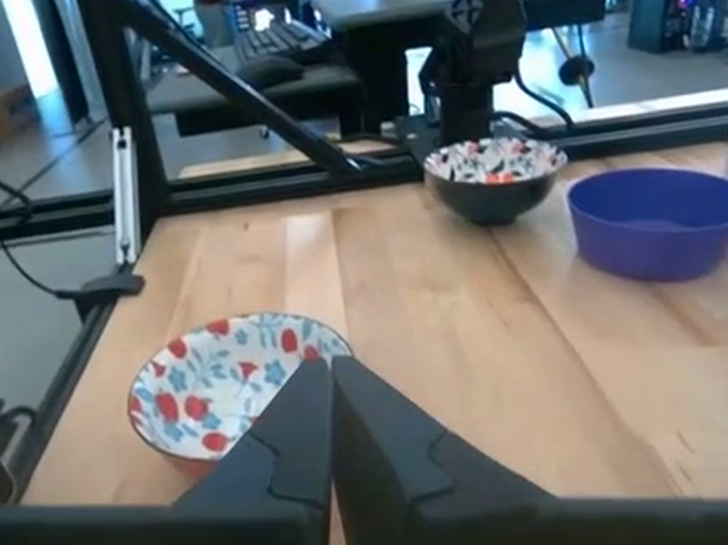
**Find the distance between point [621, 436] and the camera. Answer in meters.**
0.329 meters

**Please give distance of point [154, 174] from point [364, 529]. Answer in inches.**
24.2 inches

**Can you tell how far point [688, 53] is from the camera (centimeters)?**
431.9 centimeters

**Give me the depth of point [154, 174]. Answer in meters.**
0.630 meters

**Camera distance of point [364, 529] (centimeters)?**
8.1 centimeters

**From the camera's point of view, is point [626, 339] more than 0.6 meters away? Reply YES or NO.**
NO

